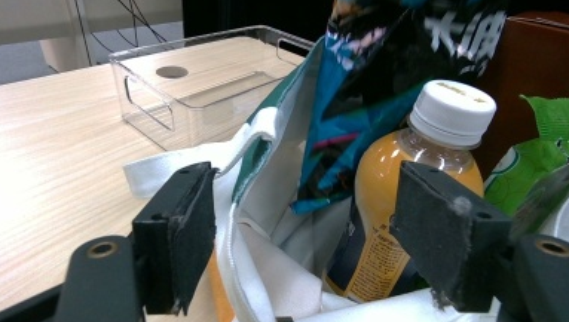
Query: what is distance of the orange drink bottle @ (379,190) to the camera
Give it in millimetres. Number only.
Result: 156
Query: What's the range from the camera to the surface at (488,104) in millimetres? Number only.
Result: 133
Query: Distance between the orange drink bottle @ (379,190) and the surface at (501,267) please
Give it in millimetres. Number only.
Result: 91
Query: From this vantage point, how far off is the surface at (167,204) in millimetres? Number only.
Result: 74
